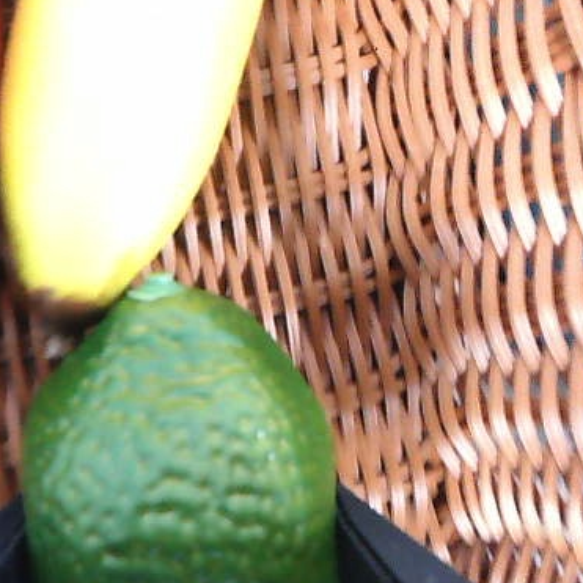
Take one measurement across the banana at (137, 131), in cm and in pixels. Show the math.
Actual size ~ 3.7 cm
Endpoints: (1, 103), (218, 149)
Size in pixels = sqrt((218 - 1)**2 + (149 - 103)**2) = 222 px
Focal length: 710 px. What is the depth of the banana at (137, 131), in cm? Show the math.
Distance = focal length * actual size / size in pixels = 710 * 3.7 / 222 = 11.8 cm
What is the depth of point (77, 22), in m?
0.11
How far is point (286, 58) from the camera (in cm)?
15.6
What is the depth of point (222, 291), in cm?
15.7
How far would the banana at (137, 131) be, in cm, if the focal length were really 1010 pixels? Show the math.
Distance = focal length * actual size / size in pixels = 1010 * 3.7 / 222 = 16.8 cm
